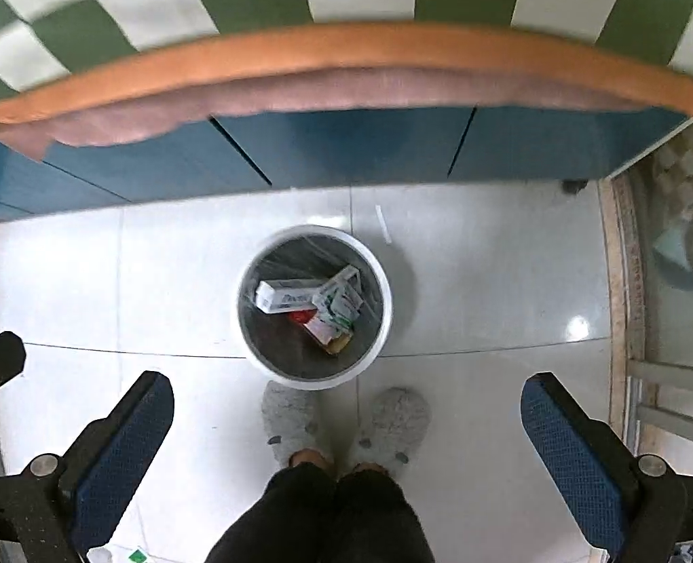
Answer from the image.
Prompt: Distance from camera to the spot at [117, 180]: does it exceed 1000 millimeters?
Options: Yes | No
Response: No

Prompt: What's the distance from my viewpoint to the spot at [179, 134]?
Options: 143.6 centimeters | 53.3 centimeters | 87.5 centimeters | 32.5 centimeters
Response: 53.3 centimeters

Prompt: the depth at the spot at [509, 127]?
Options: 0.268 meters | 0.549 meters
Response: 0.549 meters

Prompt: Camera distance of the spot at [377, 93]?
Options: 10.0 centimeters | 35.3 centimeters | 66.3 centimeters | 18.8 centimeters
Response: 35.3 centimeters

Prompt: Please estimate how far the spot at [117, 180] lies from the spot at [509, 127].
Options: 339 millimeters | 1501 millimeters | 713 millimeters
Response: 713 millimeters

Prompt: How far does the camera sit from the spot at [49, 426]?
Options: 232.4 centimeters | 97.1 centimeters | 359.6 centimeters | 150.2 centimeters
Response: 97.1 centimeters

